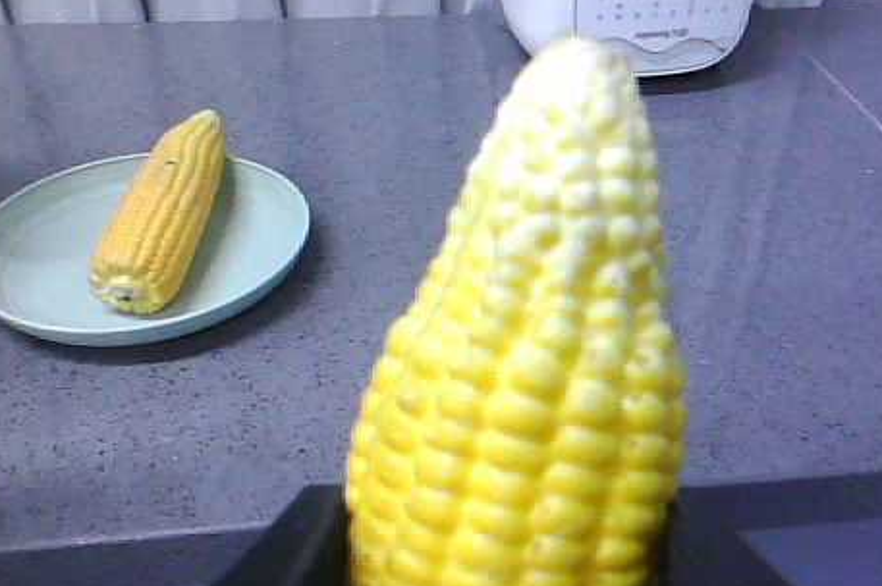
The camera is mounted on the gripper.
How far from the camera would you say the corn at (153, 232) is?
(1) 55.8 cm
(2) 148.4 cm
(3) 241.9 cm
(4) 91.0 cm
1
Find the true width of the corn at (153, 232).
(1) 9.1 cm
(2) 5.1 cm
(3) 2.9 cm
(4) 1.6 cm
2
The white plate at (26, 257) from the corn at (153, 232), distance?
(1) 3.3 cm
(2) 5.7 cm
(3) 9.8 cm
3
